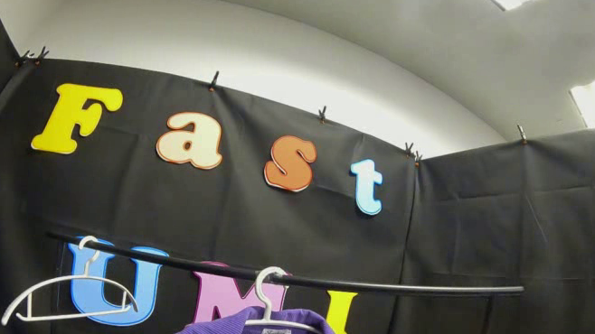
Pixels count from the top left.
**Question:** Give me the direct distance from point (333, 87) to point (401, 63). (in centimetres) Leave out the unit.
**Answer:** 99.7

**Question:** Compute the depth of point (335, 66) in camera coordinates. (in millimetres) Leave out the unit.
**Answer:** 1968

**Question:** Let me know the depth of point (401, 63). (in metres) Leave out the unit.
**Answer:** 2.365

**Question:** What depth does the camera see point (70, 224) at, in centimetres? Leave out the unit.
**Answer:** 66.8

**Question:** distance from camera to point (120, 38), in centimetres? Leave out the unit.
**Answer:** 134.3

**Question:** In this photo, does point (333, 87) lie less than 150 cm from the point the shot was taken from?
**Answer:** no

